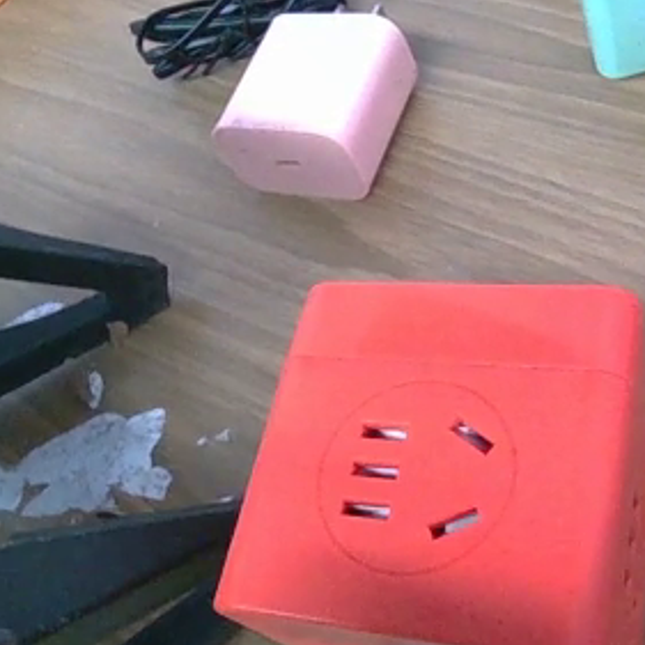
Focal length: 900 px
**Question:** Consider two claims. First: the red cube socket adapter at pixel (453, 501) is farther from the lens than the pink plug. Second: the pink plug is farther from the lens than the red cube socket adapter. Which one is wrong, the second claim or the first claim?
**Answer:** The first claim

**Question:** If a flashlight at the red cube socket adapter were aimed straight at the pink plug, which way across the photo would its beam point, right or left?
**Answer:** Left

**Question:** If the image were spun half a turn in its own plane, would the pink plug lie to the right or left of the red cube socket adapter?
**Answer:** Right

**Question:** Discarding the one that sits higher in the picture, which of the pink plug or the red cube socket adapter is kept?
**Answer:** The red cube socket adapter

